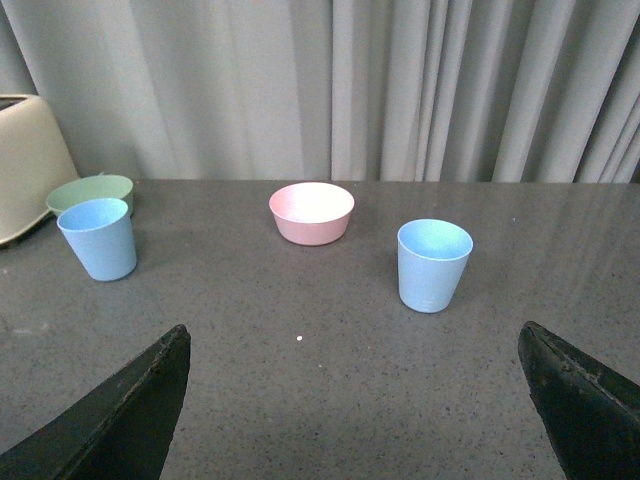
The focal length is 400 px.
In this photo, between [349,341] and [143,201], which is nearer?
[349,341]

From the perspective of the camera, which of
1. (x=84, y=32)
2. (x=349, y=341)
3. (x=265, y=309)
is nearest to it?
(x=349, y=341)

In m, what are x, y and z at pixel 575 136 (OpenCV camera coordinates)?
(0.424, -0.180, 0.655)

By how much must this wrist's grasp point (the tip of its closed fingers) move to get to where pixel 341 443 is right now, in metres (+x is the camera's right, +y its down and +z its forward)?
(0.009, 0.137, 0.217)

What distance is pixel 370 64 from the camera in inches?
24.41

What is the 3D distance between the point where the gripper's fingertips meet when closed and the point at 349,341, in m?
0.318

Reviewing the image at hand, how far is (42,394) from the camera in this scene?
35.6 centimetres

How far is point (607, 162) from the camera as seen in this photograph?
0.680 m

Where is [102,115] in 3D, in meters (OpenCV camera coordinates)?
(-0.395, -0.234, 0.716)

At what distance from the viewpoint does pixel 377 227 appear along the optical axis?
1.956ft

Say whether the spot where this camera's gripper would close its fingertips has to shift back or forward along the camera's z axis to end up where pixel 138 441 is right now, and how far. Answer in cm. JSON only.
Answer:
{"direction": "back", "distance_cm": 2.5}

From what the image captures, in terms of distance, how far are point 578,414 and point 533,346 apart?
1.7 centimetres

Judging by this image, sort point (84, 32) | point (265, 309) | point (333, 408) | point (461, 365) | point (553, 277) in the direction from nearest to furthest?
1. point (333, 408)
2. point (461, 365)
3. point (265, 309)
4. point (553, 277)
5. point (84, 32)

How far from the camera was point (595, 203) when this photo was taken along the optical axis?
2.166 feet

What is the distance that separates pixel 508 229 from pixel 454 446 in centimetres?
37.5

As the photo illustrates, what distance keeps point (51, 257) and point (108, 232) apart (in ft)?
0.491

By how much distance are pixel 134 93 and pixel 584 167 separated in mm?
786

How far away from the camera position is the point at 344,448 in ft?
1.032

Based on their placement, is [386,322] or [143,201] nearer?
[386,322]

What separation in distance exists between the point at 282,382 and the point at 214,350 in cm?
8.1

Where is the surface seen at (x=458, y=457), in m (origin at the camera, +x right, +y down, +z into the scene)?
(0.108, 0.166, 0.308)

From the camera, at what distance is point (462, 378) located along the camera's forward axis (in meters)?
0.370

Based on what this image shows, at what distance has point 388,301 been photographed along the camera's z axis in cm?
45.8

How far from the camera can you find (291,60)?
607mm

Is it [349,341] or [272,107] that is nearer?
[349,341]

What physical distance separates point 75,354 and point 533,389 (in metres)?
0.428

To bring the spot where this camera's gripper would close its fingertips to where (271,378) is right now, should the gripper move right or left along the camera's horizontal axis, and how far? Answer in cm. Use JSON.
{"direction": "left", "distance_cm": 5.3}
